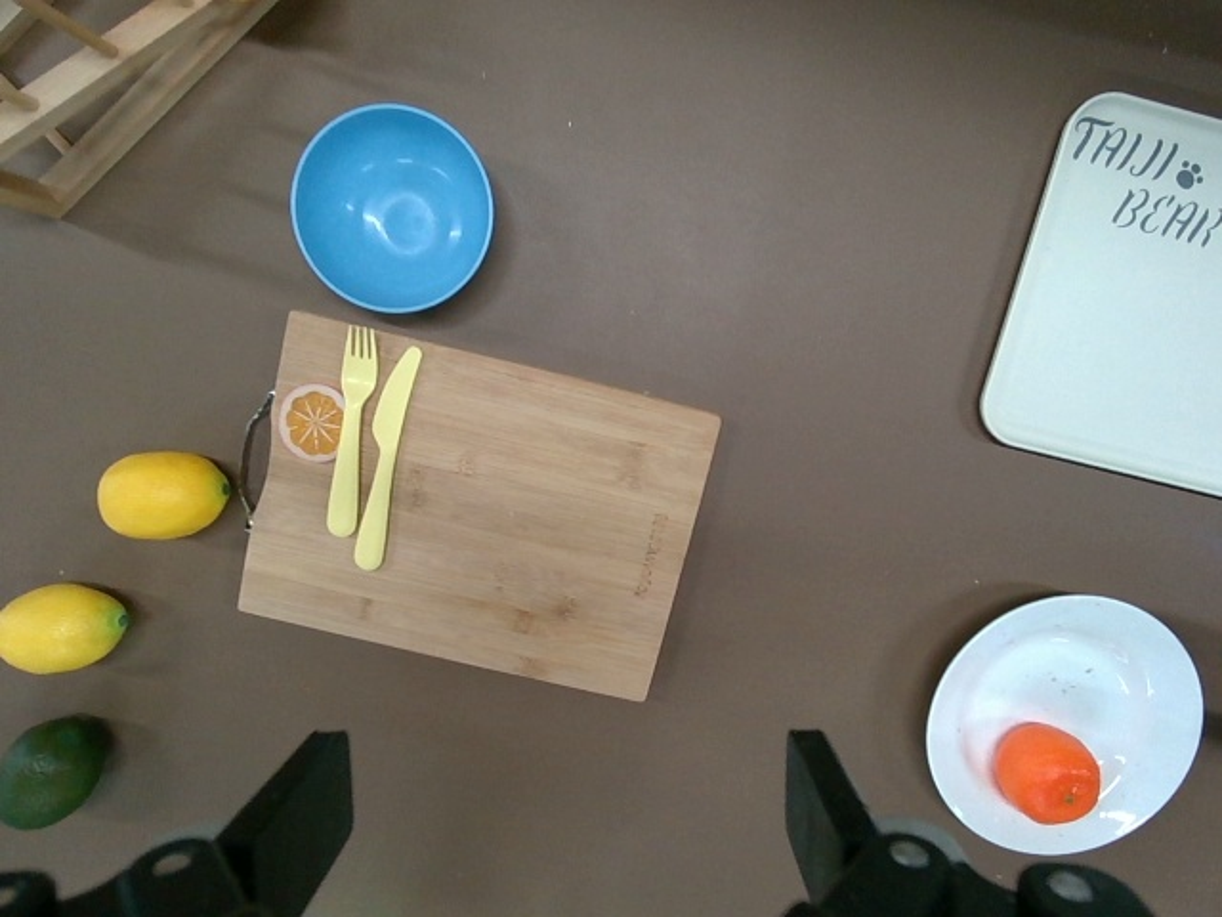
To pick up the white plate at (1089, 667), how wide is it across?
around 22.5 cm
